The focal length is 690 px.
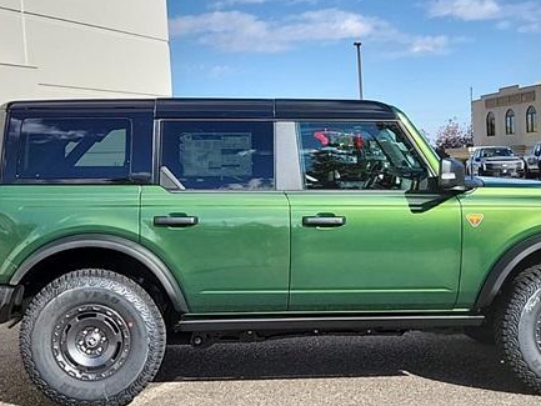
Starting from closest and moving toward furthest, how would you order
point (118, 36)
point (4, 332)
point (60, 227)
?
point (60, 227) < point (4, 332) < point (118, 36)

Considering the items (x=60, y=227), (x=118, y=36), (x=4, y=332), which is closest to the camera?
(x=60, y=227)

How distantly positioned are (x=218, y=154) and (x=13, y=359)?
265 centimetres

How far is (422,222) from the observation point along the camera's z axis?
4454 mm

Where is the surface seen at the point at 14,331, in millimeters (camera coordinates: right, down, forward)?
(-2462, 1240, 6718)

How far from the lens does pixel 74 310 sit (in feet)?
14.6

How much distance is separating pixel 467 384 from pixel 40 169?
10.7 feet

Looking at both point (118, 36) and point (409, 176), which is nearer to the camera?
point (409, 176)

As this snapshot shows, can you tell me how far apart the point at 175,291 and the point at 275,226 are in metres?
0.77

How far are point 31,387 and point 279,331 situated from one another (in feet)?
6.18

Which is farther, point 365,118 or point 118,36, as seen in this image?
point 118,36

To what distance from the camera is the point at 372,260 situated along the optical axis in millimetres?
4448

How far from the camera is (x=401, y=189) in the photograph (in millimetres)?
4569

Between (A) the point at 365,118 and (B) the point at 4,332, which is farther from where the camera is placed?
(B) the point at 4,332

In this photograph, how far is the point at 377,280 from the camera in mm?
4471

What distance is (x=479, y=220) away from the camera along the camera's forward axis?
4455mm

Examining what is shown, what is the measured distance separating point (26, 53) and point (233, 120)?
6.59 meters

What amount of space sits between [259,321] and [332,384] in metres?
0.78

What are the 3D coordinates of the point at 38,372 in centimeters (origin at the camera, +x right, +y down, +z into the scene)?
(-147, 108, 441)

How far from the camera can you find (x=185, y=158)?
460cm

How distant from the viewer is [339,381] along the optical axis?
4886 millimetres

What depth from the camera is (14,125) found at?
181 inches

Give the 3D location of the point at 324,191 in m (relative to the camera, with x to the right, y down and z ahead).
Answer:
(0.36, -0.07, 4.53)
